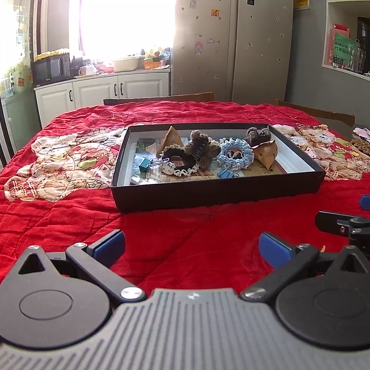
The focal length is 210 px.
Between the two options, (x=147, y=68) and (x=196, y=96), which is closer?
(x=196, y=96)

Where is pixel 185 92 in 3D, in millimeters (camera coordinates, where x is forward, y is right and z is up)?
(1422, 0, 669)

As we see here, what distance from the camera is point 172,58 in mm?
1275

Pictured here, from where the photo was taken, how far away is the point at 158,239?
9.16 inches

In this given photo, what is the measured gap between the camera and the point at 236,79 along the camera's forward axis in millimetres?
1384

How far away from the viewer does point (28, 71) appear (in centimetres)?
147.5

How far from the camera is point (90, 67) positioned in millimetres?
1613

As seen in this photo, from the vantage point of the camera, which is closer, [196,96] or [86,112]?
[86,112]

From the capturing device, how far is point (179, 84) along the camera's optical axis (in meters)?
1.386

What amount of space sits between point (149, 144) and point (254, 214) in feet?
0.820

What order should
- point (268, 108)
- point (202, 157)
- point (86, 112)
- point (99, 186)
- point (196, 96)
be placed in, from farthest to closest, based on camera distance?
point (196, 96)
point (268, 108)
point (86, 112)
point (202, 157)
point (99, 186)

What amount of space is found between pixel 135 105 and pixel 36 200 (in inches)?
19.45

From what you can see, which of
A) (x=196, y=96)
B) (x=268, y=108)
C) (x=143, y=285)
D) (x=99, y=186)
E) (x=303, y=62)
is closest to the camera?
(x=143, y=285)

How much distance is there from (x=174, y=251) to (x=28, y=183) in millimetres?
301

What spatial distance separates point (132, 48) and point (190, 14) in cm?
97.2

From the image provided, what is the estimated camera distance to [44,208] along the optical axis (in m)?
0.266

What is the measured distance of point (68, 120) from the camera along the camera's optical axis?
1.883ft

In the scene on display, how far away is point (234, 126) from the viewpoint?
1.454 ft

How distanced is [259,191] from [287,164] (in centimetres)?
13.1

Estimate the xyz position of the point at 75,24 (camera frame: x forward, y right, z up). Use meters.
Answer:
(1.531, -1.192, 1.677)

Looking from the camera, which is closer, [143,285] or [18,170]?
[143,285]

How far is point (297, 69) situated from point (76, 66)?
1966 mm

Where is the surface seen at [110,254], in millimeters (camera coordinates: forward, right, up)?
(117, -45, -41)
